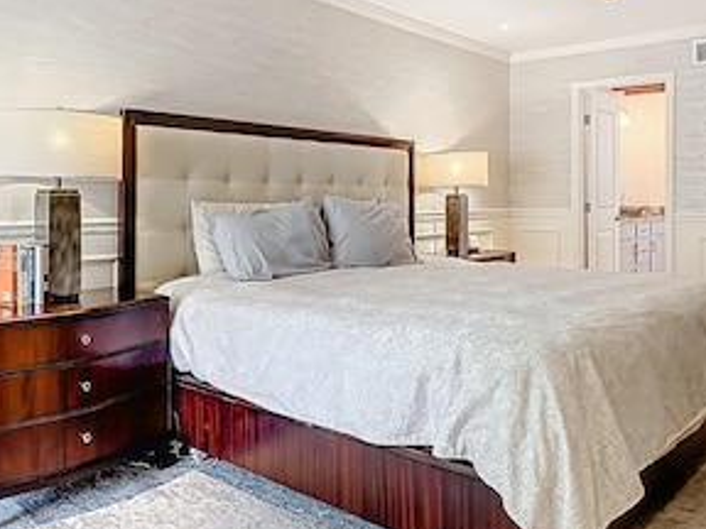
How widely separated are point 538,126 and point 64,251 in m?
4.48

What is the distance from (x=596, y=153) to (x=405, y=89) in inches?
81.0

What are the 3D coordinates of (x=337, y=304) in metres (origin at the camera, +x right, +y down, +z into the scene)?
(-0.05, 0.14, 2.58)

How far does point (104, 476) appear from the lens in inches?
121

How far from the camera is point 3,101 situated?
303 centimetres

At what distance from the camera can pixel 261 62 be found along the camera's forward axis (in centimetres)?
406

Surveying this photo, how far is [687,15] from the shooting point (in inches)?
184

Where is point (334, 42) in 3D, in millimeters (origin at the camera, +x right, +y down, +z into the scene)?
(-111, -1510, 4483)

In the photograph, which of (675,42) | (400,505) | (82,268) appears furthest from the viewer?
(675,42)

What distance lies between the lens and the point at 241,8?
3927 millimetres

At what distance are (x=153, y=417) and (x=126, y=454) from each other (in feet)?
0.60

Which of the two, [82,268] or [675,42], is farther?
[675,42]

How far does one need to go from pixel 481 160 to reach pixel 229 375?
9.40 ft

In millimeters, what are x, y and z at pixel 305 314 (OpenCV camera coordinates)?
(-165, 175, 2542)

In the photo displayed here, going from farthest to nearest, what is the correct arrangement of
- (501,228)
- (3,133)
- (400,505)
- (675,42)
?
1. (501,228)
2. (675,42)
3. (3,133)
4. (400,505)

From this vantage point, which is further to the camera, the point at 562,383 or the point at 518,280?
the point at 518,280

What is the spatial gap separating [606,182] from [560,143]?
24.2 inches

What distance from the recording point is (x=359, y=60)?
4.67 meters

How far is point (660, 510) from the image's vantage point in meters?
2.58

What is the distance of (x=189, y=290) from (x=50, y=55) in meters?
1.26

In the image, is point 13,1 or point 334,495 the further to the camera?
point 13,1

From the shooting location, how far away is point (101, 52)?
10.9 feet

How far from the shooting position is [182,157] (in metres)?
3.61
